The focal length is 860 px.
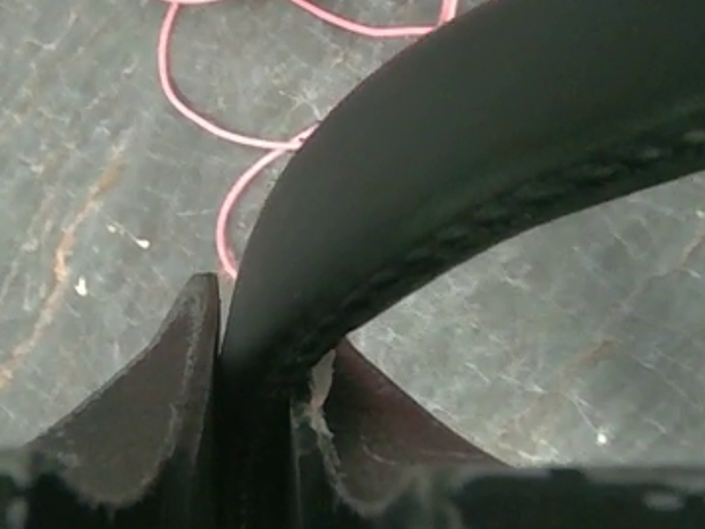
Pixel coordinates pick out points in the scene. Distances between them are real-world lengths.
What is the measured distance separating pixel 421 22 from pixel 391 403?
36.8 centimetres

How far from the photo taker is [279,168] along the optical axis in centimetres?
45.3

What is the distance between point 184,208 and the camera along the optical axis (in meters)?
0.469

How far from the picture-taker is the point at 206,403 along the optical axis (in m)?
0.091

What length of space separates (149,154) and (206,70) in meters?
0.059

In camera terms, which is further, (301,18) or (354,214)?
(301,18)

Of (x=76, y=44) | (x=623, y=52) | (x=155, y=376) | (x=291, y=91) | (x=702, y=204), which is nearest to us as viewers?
(x=623, y=52)

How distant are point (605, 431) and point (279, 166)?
0.203 metres

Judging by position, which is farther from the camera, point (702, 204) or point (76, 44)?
point (76, 44)

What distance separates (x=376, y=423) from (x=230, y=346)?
20mm

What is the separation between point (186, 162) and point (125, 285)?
7.8 cm

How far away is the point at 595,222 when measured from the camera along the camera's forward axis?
396 millimetres

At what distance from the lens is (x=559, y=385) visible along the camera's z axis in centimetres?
39.3

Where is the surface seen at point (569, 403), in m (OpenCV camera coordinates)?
(0.093, 0.060, 0.391)

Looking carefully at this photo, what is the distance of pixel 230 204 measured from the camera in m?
0.455

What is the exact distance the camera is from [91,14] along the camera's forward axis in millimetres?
512

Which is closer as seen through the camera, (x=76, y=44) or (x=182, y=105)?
(x=182, y=105)

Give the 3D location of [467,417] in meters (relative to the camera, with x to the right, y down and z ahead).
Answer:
(0.051, 0.069, 0.405)

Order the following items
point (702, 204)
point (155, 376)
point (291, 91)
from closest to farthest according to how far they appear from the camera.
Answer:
point (155, 376), point (702, 204), point (291, 91)

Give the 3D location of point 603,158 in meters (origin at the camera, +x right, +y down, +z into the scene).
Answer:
(0.021, -0.009, 0.075)

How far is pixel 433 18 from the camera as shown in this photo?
43.3 centimetres

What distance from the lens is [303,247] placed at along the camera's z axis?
0.290ft

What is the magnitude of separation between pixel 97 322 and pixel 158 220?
0.069 meters
